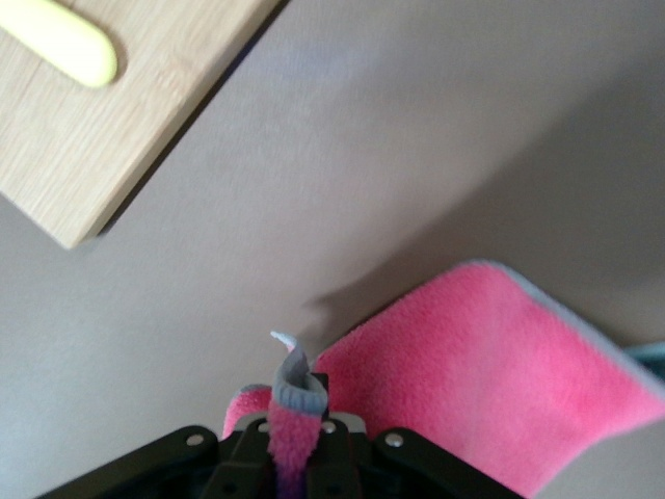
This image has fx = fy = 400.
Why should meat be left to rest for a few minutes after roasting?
Resting lets the juices settle back through the meat, so less runs out when it is carved.
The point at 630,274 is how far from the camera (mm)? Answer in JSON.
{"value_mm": 176}
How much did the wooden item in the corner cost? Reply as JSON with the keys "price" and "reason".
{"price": null, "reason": "I can't tell what it cost from a photo, as no price is shown."}
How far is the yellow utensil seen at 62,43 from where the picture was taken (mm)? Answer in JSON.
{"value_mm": 157}
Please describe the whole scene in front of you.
My black gripper is holding a pink cloth with a grey-blue edge above a plain grey surface. In the upper left is a light wooden board with a rounded pale yellow object on it, only partly in view. A bit of something teal shows at the right edge, and the cloth's side of the scene has a broad shadow.
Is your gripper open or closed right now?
It is closed, with fabric pinched between its jaws.
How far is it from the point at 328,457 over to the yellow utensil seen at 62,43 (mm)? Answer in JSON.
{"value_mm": 180}
